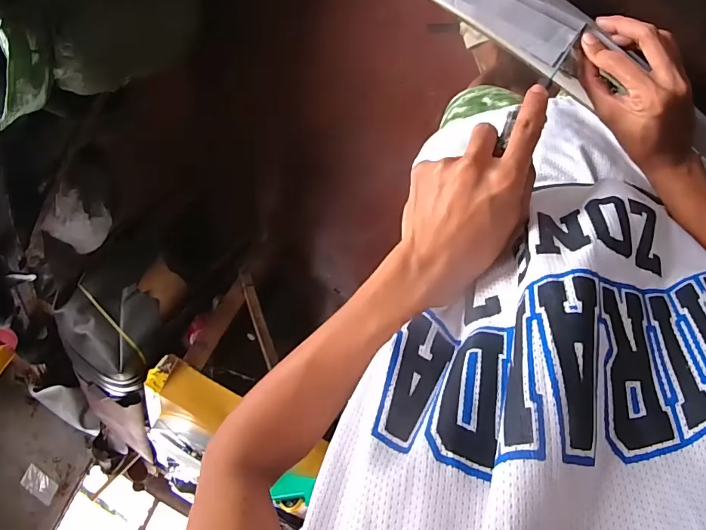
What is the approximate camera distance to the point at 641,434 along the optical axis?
182 millimetres

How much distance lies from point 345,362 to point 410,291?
0.067 m

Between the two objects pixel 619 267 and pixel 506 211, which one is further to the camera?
pixel 506 211

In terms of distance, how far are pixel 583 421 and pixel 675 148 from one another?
0.820 feet

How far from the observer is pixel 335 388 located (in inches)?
12.56

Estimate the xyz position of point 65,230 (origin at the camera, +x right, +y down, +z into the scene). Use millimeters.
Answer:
(-1499, -121, 2058)

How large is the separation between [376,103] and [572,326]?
1.243m

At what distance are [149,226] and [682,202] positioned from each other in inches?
64.92

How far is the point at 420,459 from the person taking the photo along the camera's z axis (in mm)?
207

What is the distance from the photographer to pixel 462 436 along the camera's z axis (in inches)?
8.42

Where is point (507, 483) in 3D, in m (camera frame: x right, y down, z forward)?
(0.057, 0.089, 0.164)

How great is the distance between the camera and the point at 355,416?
0.847 feet

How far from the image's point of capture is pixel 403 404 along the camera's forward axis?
0.250 meters

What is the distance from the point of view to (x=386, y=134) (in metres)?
1.402

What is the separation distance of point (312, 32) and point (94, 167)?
1142 millimetres

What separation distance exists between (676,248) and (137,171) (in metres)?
1.663

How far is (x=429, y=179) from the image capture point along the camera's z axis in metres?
0.304

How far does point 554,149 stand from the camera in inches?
15.42

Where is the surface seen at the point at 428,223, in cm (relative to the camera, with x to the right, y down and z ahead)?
(5.0, -2.8, 30.7)
